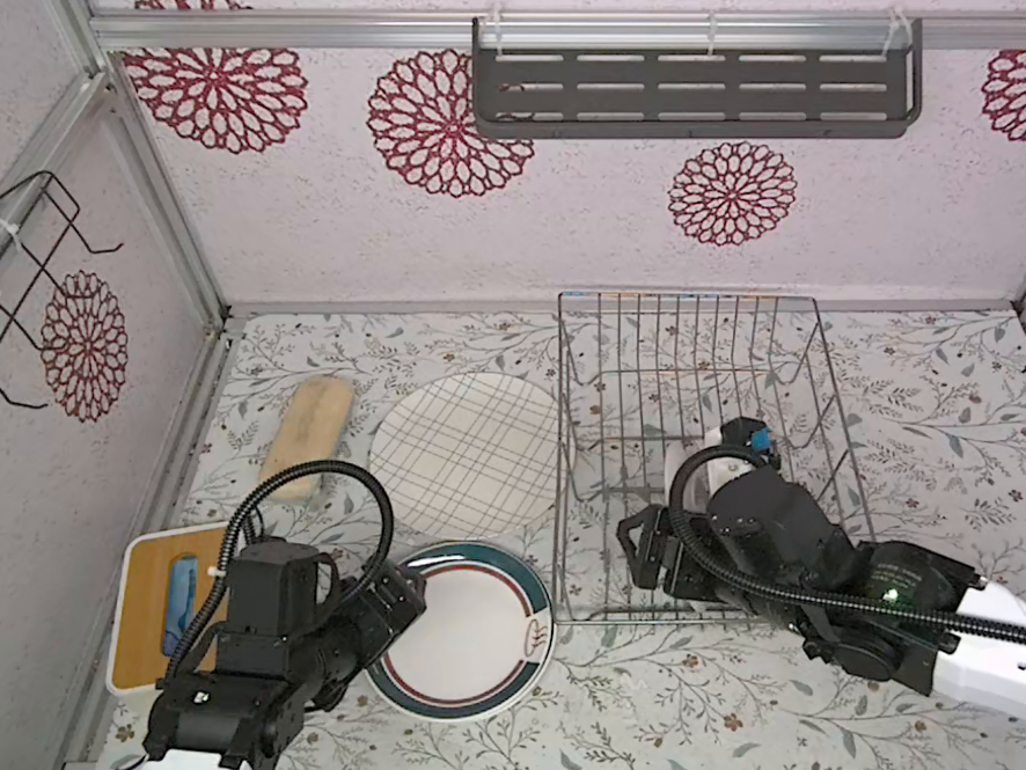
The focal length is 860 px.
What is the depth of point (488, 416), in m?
1.114
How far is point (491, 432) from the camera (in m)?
1.097
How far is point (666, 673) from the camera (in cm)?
90.5
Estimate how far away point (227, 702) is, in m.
0.555
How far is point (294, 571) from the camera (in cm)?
62.5
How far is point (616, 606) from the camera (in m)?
0.950
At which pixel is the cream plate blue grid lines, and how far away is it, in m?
(461, 455), 1.073 m
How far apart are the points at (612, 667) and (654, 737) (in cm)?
8.2
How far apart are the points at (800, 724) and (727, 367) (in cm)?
46.4
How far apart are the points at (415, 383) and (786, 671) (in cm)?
58.7
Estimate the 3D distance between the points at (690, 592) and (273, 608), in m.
0.305
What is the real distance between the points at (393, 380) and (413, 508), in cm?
21.1
